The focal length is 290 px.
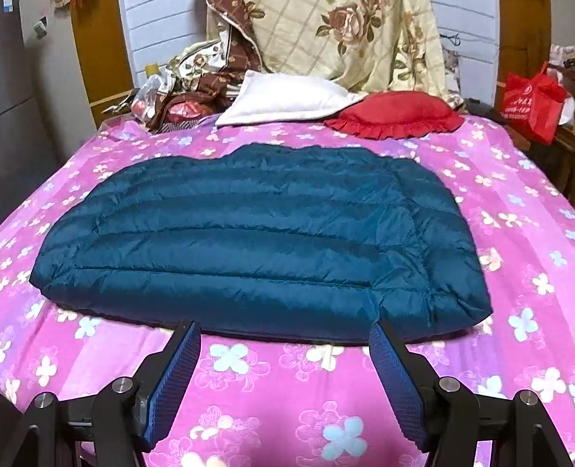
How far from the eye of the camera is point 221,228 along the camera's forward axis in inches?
11.38

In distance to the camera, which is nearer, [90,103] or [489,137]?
[489,137]

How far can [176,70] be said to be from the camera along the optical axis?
992 millimetres

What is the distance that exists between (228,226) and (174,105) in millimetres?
904

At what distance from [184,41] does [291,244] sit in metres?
1.313

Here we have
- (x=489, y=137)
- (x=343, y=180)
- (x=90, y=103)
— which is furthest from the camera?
(x=90, y=103)

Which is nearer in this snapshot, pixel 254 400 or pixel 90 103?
pixel 254 400

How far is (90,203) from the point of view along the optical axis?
1.201 ft

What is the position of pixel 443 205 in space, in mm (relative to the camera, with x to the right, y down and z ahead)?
(175, -33, 296)

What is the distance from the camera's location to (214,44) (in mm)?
996

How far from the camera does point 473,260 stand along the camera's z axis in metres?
0.236

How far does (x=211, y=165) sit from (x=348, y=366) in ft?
0.961

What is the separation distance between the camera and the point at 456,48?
950 millimetres

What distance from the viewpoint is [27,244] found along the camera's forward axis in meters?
0.452

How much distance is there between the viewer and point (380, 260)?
0.865 feet

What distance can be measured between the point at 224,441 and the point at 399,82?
1134 mm

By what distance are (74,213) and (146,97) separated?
885 millimetres

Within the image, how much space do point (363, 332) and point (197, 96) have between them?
1.032 meters

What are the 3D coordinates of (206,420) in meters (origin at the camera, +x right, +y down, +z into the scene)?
(-0.069, 0.158, 0.208)

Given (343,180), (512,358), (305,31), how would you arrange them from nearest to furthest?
(512,358) < (343,180) < (305,31)

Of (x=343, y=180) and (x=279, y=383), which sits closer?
(x=279, y=383)

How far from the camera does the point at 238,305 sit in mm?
246

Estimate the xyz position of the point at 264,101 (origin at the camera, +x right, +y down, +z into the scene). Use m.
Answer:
(-0.067, -0.396, 0.820)
